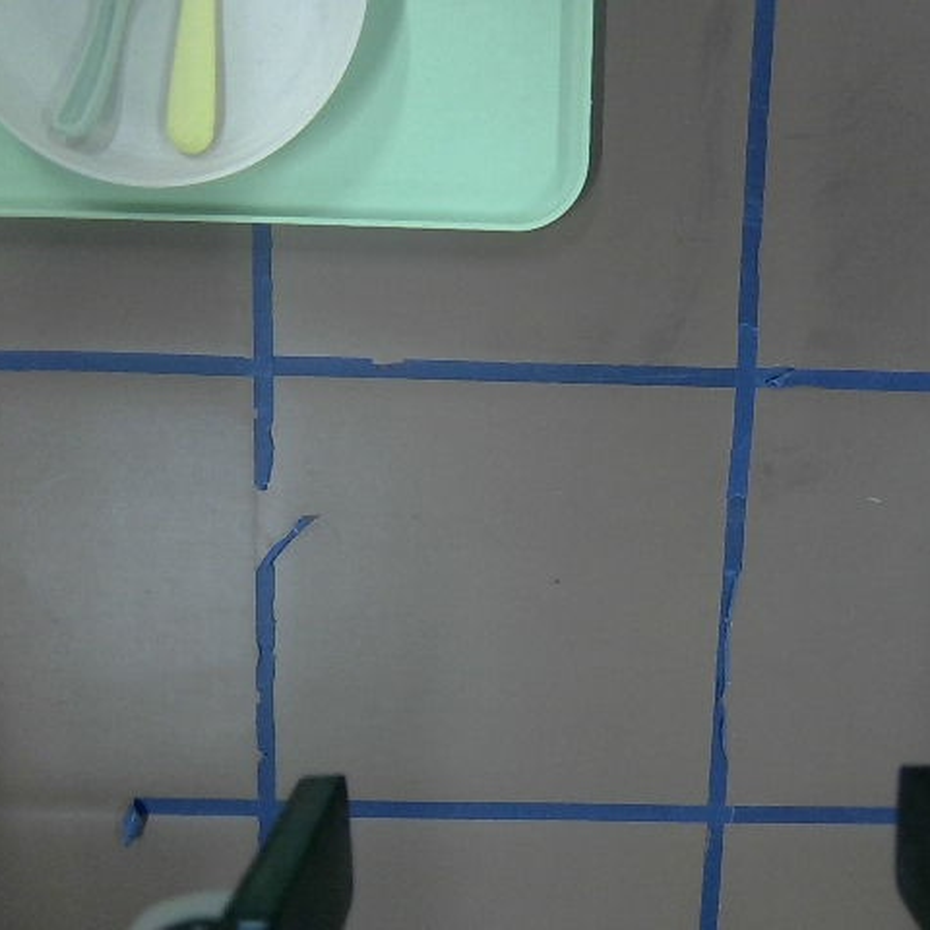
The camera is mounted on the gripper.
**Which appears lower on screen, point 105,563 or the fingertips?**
the fingertips

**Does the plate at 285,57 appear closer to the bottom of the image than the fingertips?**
no

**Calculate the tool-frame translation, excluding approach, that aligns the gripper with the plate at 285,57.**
left: 14.0 centimeters; up: 22.4 centimeters

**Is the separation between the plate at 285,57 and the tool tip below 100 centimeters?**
yes

